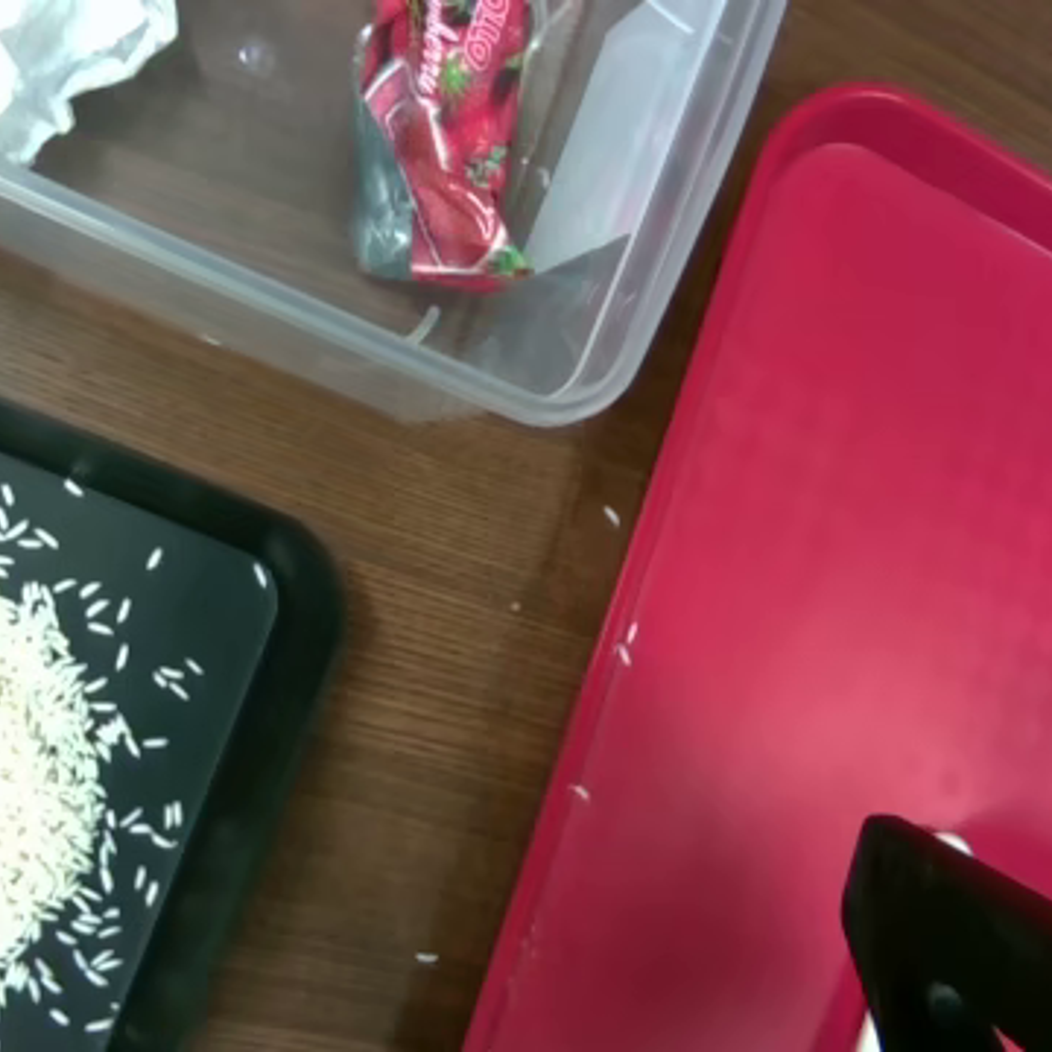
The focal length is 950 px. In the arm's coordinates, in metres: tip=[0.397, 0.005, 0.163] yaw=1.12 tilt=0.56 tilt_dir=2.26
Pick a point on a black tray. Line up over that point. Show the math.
Black tray: at (249, 597)
Where the gripper would land: (231, 676)
Offset right in the picture ≈ 0.005 m
Offset up in the picture ≈ 0.022 m
Picture right, in the arm's axes = (cos(yaw), sin(yaw)) = (cos(1.12), sin(1.12)) = (0.436, 0.900)
Picture up, in the arm's axes = (-sin(yaw), cos(yaw)) = (-0.900, 0.436)
Move = offset right × picture right + offset up × picture up = 0.005 × (0.436, 0.900) + 0.022 × (-0.900, 0.436) = (-0.018, 0.014) m
Goal = tip + move = (0.397, 0.005) + (-0.018, 0.014) = (0.379, 0.019) m
Distance to move = √((-0.018)² + 0.014²) = 0.023 m
Already lined up (within 0.02 m)? 0.023 ≥ 0.02, so no
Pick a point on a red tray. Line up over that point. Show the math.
Red tray: at (968, 626)
Where the gripper would land: (231, 676)
Offset right in the picture ≈ 0.252 m
Offset up in the picture ≈ 0.013 m
Picture right, in the arm's axes = (cos(yaw), sin(yaw)) = (cos(1.12), sin(1.12)) = (0.436, 0.900)
Picture up, in the arm's axes = (-sin(yaw), cos(yaw)) = (-0.900, 0.436)
Move = offset right × picture right + offset up × picture up = 0.252 × (0.436, 0.900) + 0.013 × (-0.900, 0.436) = (0.098, 0.232) m
Goal = tip + move = (0.397, 0.005) + (0.098, 0.232) = (0.495, 0.237) m
Distance to move = √(0.098² + 0.232²) = 0.252 m
Already lined up (within 0.02 m)? 0.252 ≥ 0.02, so no
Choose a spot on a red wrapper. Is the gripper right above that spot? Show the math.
Red wrapper: at (448, 45)
Where the gripper would land: (231, 676)
Offset right in the picture ≈ 0.050 m
Offset up in the picture ≈ 0.170 m
Picture right, in the arm's axes = (cos(yaw), sin(yaw)) = (cos(1.12), sin(1.12)) = (0.436, 0.900)
Picture up, in the arm's axes = (-sin(yaw), cos(yaw)) = (-0.900, 0.436)
Move = offset right × picture right + offset up × picture up = 0.050 × (0.436, 0.900) + 0.170 × (-0.900, 0.436) = (-0.131, 0.119) m
Goal = tip + move = (0.397, 0.005) + (-0.131, 0.119) = (0.266, 0.124) m
Distance to move = √((-0.131)² + 0.119²) = 0.177 m
Lined up (within 0.02 m)? 0.177 ≥ 0.02, so no
